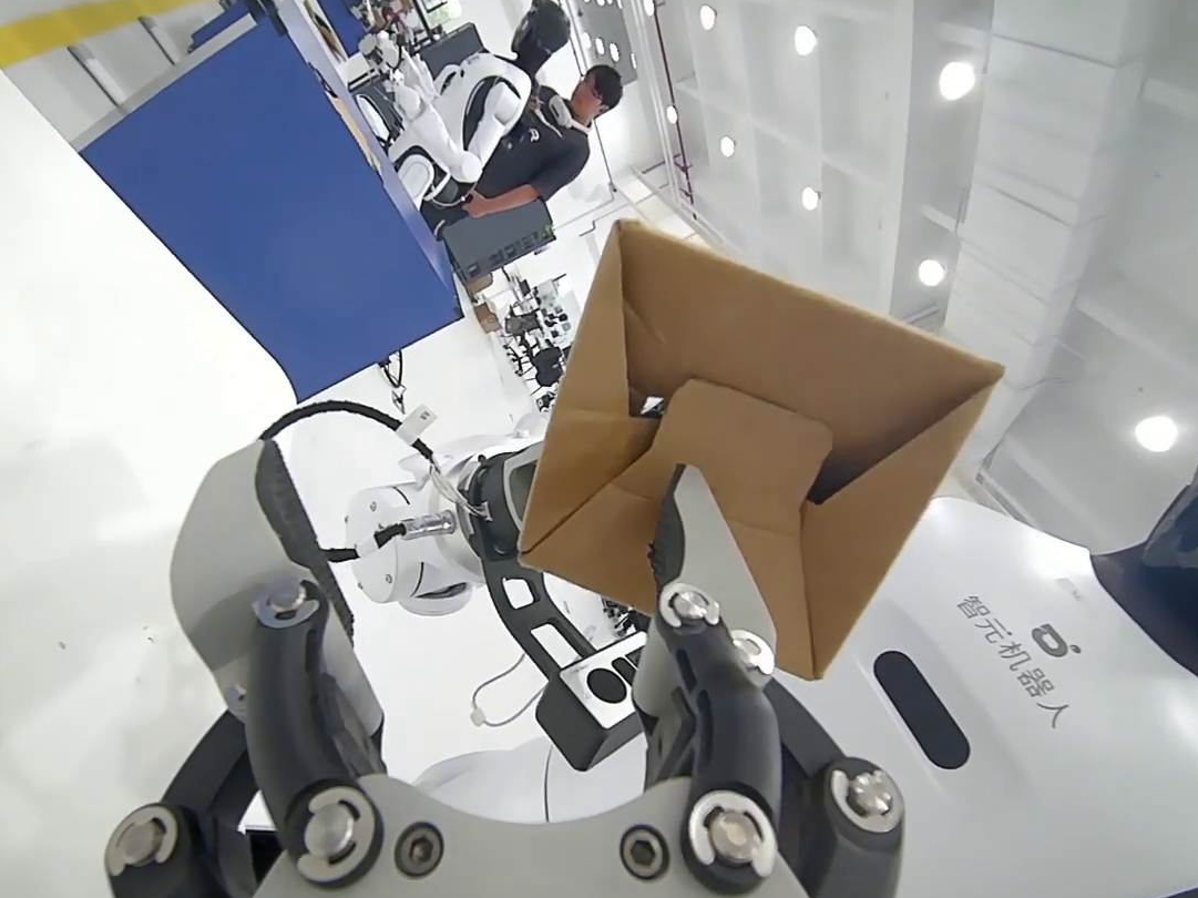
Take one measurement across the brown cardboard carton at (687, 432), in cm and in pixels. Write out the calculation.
Actual size ~ 8.3 cm
Endpoints: (563, 381), (912, 525)
Size in the image = sqrt((912 - 563)**2 + (525 - 381)**2) = 378 px
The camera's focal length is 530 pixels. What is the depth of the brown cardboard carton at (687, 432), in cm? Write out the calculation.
Distance = focal length * actual size / size in the image = 530 * 8.3 / 378 = 11.6 cm
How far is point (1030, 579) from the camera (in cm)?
30.7
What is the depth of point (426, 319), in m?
1.196
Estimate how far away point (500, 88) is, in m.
1.937
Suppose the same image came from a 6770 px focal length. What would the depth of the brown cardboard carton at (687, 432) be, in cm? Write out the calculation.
Distance = focal length * actual size / size in the image = 6770 * 8.3 / 378 = 148.7 cm
